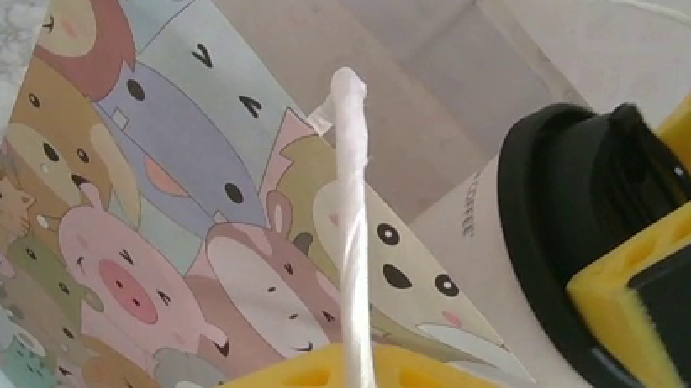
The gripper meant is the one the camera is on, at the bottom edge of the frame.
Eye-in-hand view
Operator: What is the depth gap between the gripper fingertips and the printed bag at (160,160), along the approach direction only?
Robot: 85mm
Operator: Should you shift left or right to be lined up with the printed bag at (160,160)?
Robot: Left
